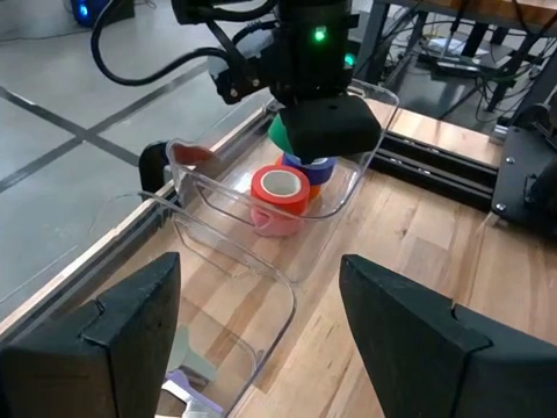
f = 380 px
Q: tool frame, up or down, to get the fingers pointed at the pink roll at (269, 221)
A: down
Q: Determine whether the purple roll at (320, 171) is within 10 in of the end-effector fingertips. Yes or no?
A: No
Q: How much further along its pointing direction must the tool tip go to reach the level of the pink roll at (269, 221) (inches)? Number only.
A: 11.1
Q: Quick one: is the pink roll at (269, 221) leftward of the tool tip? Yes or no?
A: No
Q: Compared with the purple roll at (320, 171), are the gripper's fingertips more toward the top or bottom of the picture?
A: Bottom
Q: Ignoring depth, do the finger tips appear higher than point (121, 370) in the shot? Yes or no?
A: Yes
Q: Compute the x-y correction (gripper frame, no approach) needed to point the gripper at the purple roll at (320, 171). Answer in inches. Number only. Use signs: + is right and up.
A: (3.6, -1.8)
